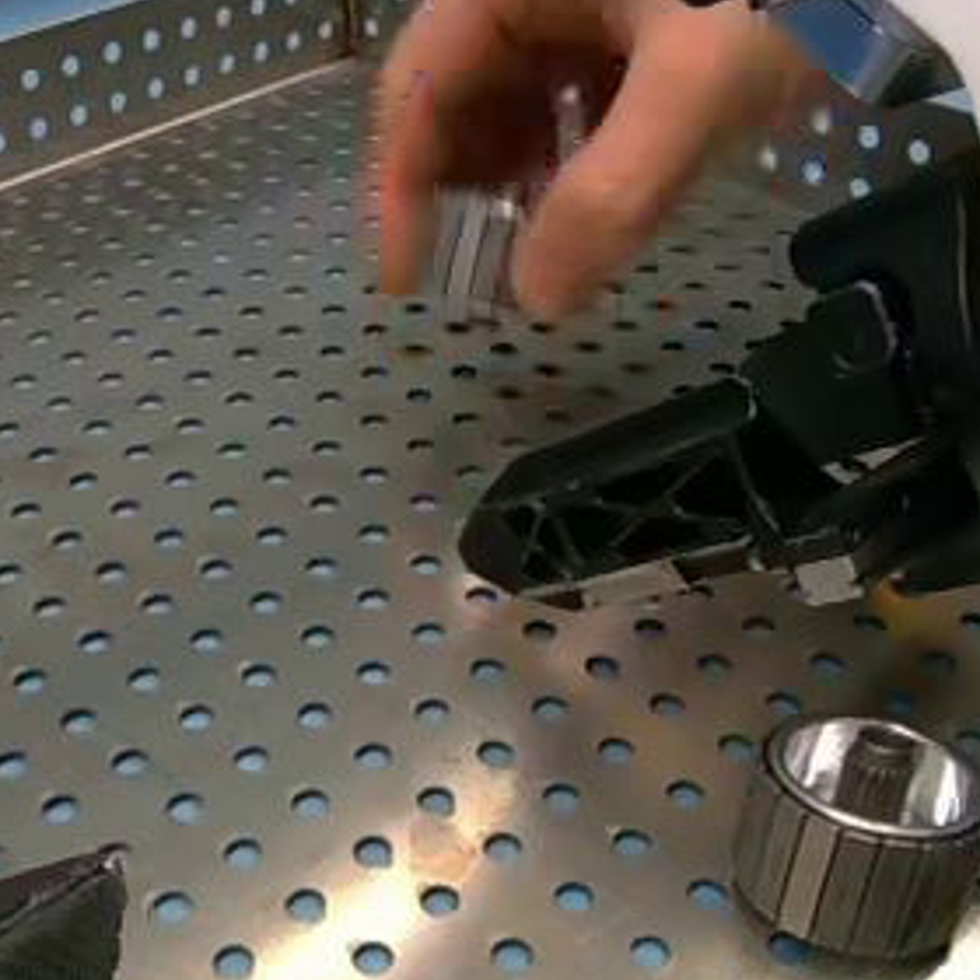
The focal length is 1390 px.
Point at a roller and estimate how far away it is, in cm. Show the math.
Position in the image: (866, 831)
Edge pixels: (748, 795), (973, 882)
Size in the image = sqrt((973 - 748)**2 + (882 - 795)**2) = 241 px
Real size ~ 3.5 cm
Distance from the camera = focal length * real size / size in the image = 1390 * 3.5 / 241 = 20.2 cm
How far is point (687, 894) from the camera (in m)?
0.222
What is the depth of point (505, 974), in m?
0.210
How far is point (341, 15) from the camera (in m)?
0.457
